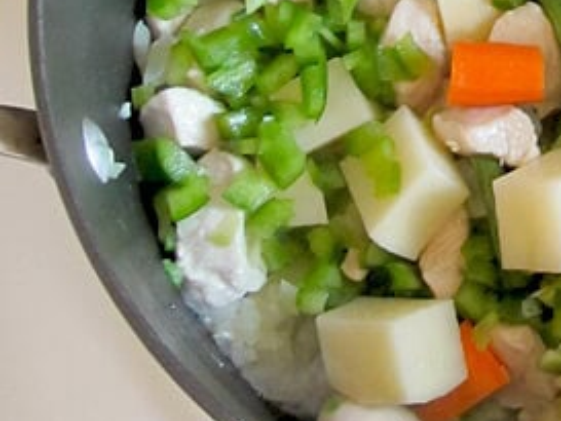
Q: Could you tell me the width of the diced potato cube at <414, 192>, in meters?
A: roughly 0.032m
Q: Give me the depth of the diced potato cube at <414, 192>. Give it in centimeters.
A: I'd estimate 60.7cm.
